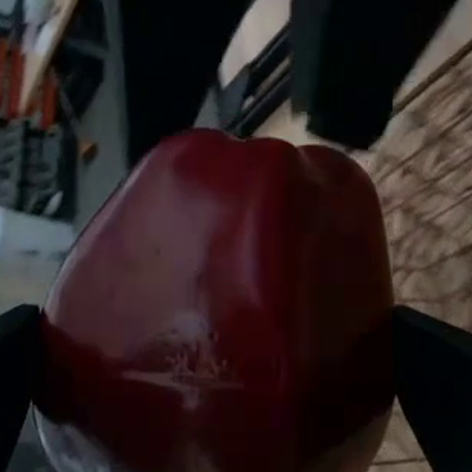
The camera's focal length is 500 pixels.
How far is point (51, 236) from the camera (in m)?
3.823
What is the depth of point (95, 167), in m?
3.773
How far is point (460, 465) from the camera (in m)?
0.082
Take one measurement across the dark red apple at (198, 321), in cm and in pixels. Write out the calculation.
Physical size: about 6.8 cm
Opposite edges: (45, 323), (389, 319)
Size in the image = sqrt((389 - 45)^2 + (323 - 319)^2) = 344 px
